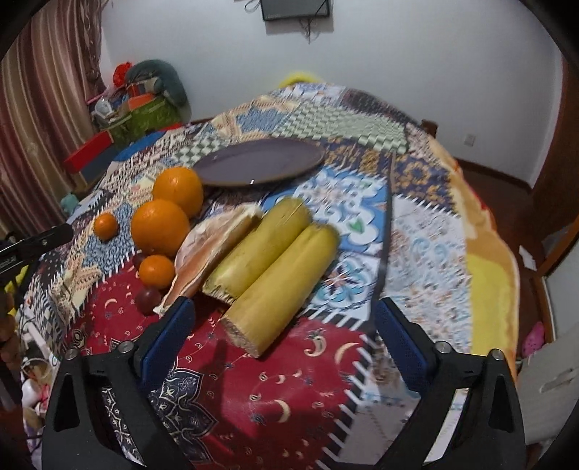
Looking at this photo, would you say the point at (229, 365) is nearer to the camera than the point at (118, 145)? Yes or no?
yes
Could you check which is nearer to the camera, the point at (373, 80) or the point at (144, 240)?
the point at (144, 240)
Does the point at (220, 381) or the point at (178, 309) sit farther from the camera?
the point at (220, 381)
Depth of the point at (441, 121) from the viewer?
1087mm
How much is the distance from the point at (220, 381) to the point at (144, 240)?
142mm
